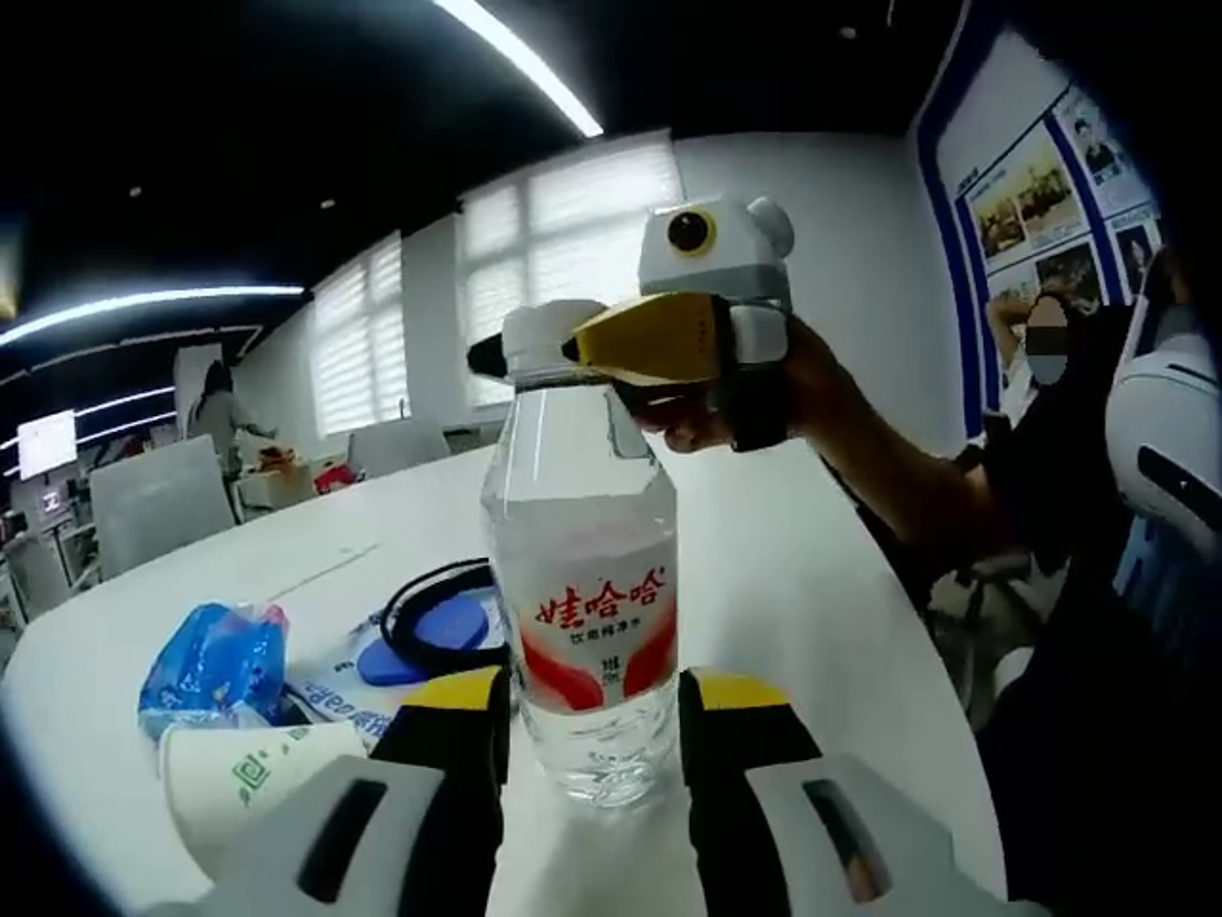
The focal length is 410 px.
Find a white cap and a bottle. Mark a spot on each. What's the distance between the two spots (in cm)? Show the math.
White cap: pixel (531, 335), depth ≈ 9.8 cm
Bottle: pixel (579, 495), depth ≈ 9.3 cm
Offset in the image plane ≈ 4.3 cm
Depth offset = 9.8 - 9.3 = 0.5 cm
Distance = √(offset in the image plane² + depth offset²) = √(4.3² + 0.5²) = 4.3 cm
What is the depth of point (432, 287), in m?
2.600
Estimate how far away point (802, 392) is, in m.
0.200
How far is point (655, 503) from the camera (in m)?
0.100
